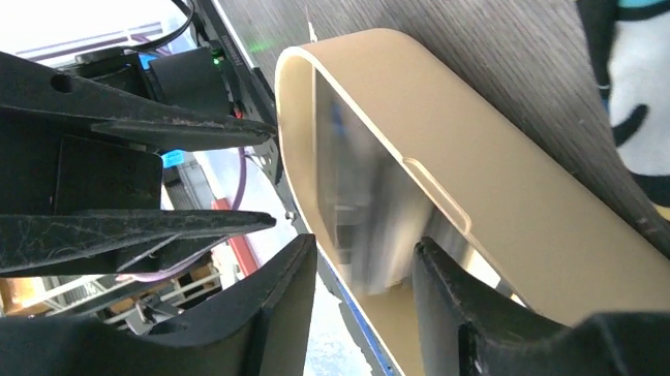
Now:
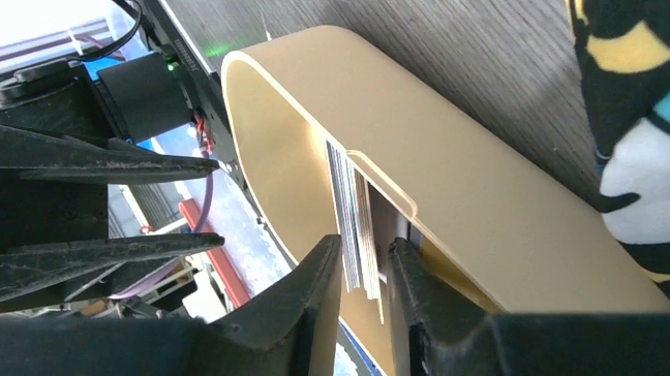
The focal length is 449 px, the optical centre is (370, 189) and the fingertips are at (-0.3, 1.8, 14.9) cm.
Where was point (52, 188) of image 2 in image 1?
[113, 160]
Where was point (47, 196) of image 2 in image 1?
[108, 167]
